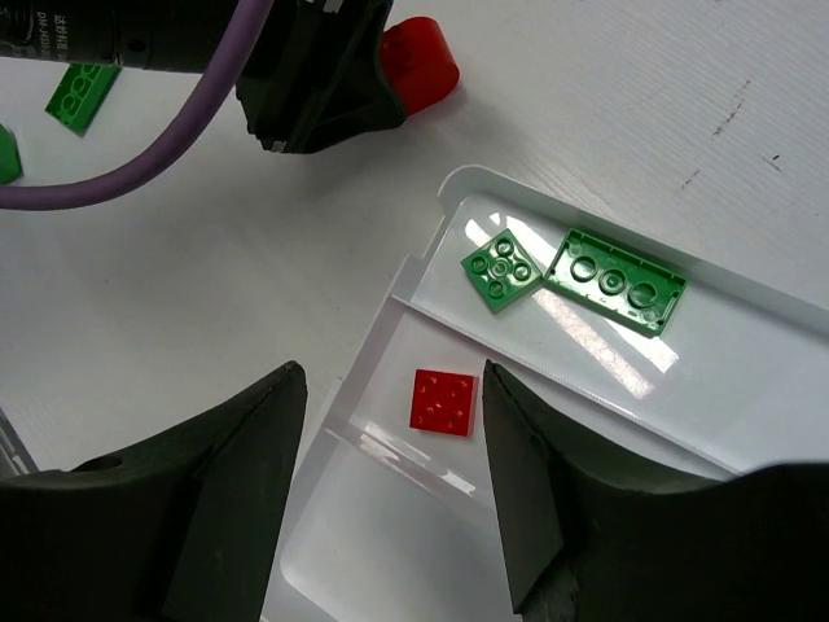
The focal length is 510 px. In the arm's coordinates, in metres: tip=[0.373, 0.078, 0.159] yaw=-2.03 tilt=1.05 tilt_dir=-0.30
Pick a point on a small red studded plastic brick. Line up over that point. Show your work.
Small red studded plastic brick: at (444, 395)
Spot straight below the gripper: (463, 383)
Offset right in the image ≈ -0.010 m
Offset up in the image ≈ -0.007 m
Image right, in the arm's axes = (cos(yaw), sin(yaw)) = (cos(-2.03), sin(-2.03)) = (-0.443, -0.896)
Image up, in the arm's axes = (-sin(yaw), cos(yaw)) = (0.896, -0.443)
Move = offset right × image right + offset up × image up = -0.010 × (-0.443, -0.896) + (-0.007) × (0.896, -0.443) = (-0.002, 0.012) m
Target = tip + move = (0.373, 0.078) + (-0.002, 0.012) = (0.371, 0.090) m
Length of the move = √((-0.002)² + 0.012²) = 0.012 m
Already lined up (within 0.02 m)? 0.012 < 0.02, so yes
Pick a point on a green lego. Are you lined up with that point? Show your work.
Green lego: at (501, 271)
Spot straight below the gripper: (463, 383)
Offset right in the image ≈ 0.021 m
Offset up in the image ≈ 0.058 m
Image right, in the arm's axes = (cos(yaw), sin(yaw)) = (cos(-2.03), sin(-2.03)) = (-0.443, -0.896)
Image up, in the arm's axes = (-sin(yaw), cos(yaw)) = (0.896, -0.443)
Move = offset right × image right + offset up × image up = 0.021 × (-0.443, -0.896) + 0.058 × (0.896, -0.443) = (0.043, -0.045) m
Target = tip + move = (0.373, 0.078) + (0.043, -0.045) = (0.416, 0.033) m
Length of the move = √(0.043² + (-0.045)²) = 0.062 m
Lined up (within 0.02 m)? 0.062 ≥ 0.02, so no
